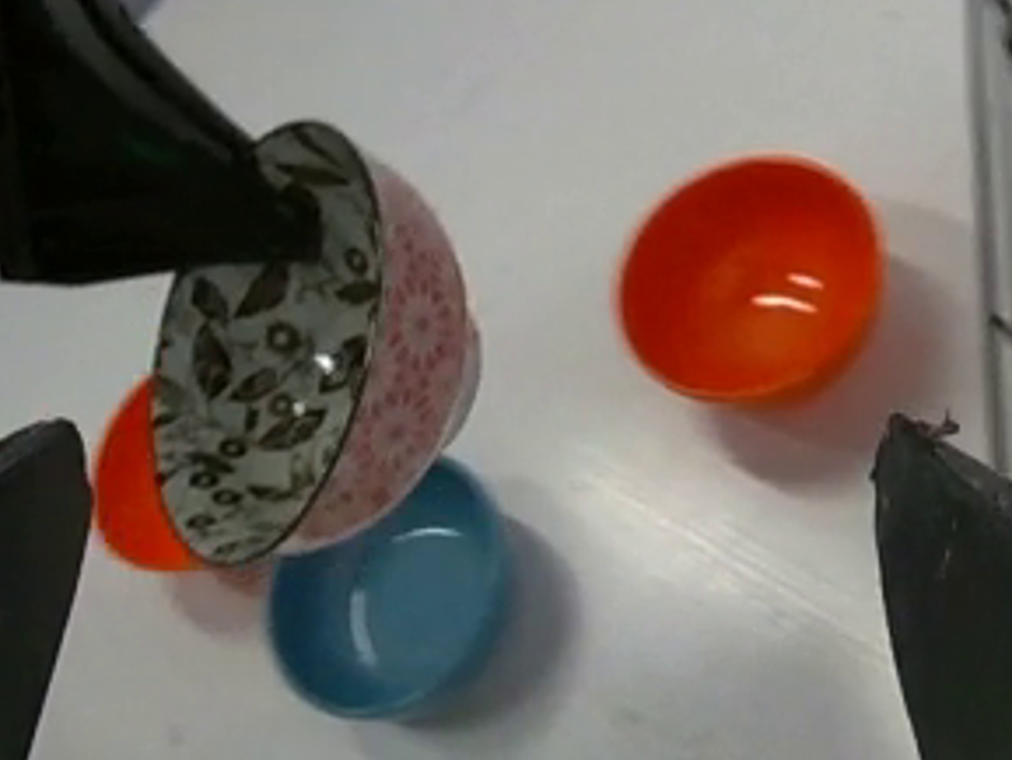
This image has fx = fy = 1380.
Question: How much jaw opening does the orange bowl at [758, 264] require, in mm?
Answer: Approximately 109 mm.

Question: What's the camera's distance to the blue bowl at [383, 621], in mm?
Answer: Approximately 609 mm.

